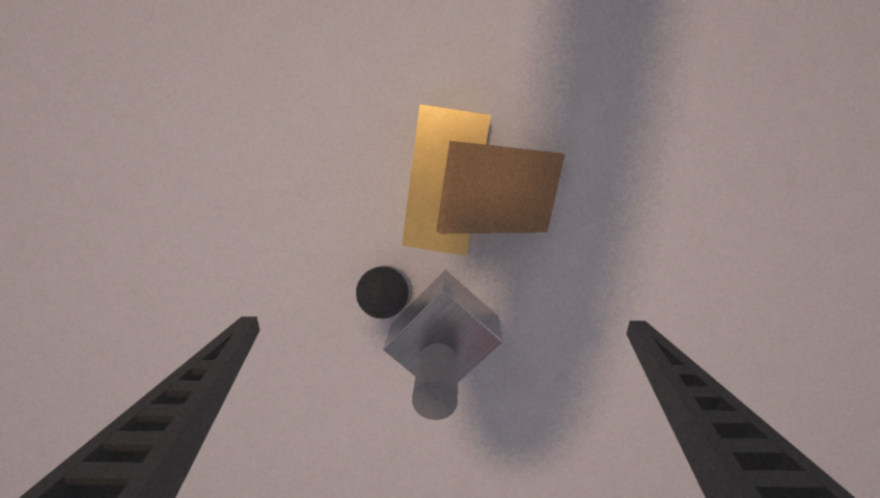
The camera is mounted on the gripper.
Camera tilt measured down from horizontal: 73 deg
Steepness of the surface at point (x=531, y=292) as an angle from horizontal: 0 deg
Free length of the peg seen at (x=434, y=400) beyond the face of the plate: 5 cm
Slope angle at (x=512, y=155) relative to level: 33 deg
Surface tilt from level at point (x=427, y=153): 0 deg
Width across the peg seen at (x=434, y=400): 3 cm
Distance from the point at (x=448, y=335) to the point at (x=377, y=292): 6 cm
